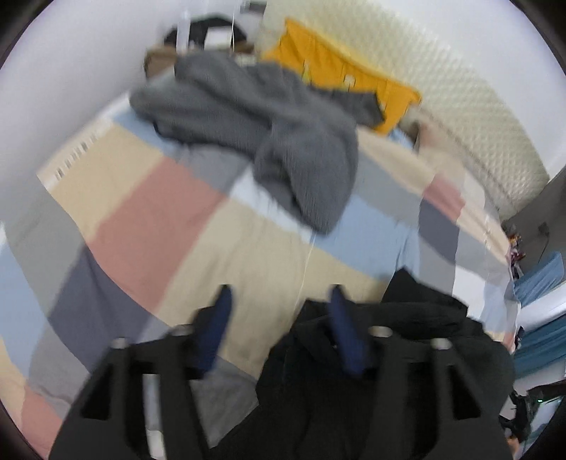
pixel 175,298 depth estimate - 26 cm.
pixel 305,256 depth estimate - 35 cm.
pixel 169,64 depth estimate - 64 cm.
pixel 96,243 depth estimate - 25 cm.
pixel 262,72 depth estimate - 47 cm.
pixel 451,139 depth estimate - 69 cm.
